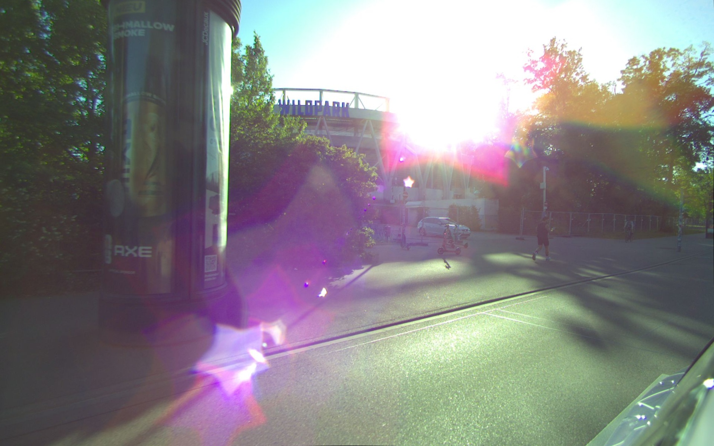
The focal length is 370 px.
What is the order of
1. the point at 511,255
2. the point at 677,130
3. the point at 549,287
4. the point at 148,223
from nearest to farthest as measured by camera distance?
the point at 148,223, the point at 549,287, the point at 511,255, the point at 677,130

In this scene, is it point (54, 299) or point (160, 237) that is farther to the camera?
point (54, 299)

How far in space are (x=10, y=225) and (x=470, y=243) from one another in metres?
18.6

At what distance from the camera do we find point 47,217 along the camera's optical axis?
697cm

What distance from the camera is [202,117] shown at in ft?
15.1

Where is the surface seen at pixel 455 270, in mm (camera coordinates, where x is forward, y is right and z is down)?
(10495, 2941, 1409)

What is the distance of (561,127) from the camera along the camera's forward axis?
35.6 metres

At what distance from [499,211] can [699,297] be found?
33659 millimetres

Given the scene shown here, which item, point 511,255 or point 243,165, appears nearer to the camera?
point 243,165

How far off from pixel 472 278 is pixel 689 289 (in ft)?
15.0

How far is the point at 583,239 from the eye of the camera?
2521 cm

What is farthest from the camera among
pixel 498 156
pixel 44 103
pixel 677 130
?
pixel 498 156

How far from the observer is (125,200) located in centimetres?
432

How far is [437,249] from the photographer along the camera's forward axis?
16.2m

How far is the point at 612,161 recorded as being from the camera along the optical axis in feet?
118

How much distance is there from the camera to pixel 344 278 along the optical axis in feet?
29.1

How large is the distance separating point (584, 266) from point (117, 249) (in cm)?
1316

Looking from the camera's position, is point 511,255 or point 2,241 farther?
point 511,255

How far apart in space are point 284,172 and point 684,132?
1896 inches

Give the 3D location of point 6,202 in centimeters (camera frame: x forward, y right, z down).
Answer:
(661, -619, -29)

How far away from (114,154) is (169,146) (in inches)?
26.3

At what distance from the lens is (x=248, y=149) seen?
505 inches

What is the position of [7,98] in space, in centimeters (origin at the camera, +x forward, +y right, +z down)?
(692, -646, -217)
